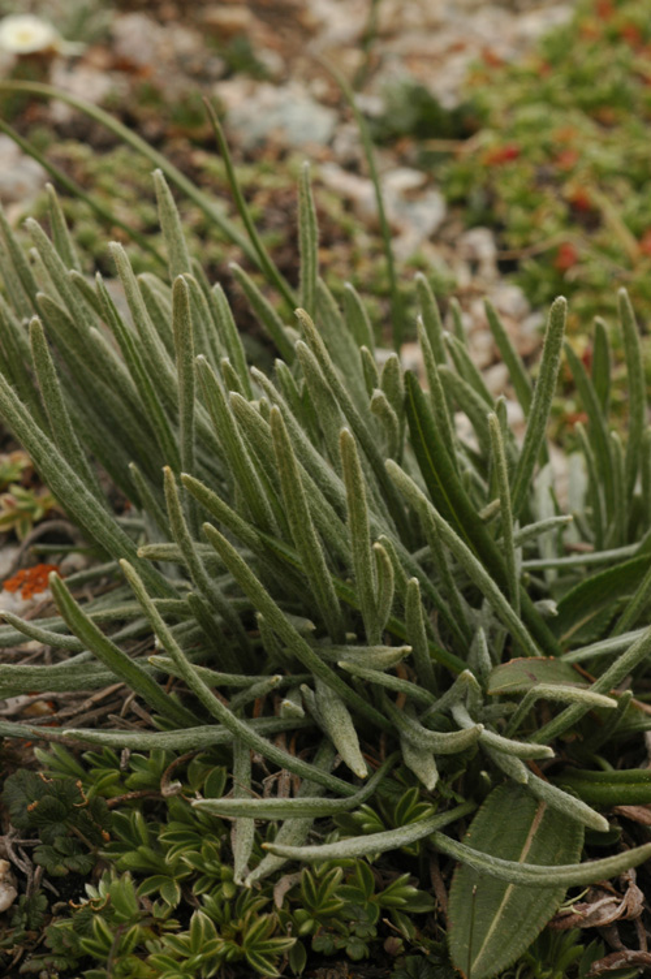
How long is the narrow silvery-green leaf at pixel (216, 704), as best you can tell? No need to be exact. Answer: 5 cm
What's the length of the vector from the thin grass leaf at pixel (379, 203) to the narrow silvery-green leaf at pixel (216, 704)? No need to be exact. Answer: 11 cm
